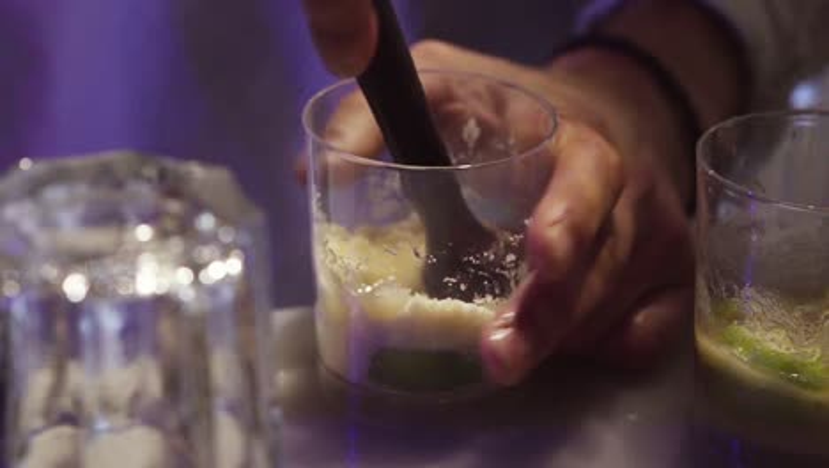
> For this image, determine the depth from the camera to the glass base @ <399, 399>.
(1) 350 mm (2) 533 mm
2
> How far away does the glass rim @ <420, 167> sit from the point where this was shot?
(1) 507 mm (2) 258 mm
1
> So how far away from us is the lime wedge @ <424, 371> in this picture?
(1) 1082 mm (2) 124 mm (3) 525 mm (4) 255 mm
3
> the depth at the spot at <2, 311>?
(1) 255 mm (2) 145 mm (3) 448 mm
3
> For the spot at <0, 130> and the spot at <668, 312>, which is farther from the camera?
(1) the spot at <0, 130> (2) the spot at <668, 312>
1
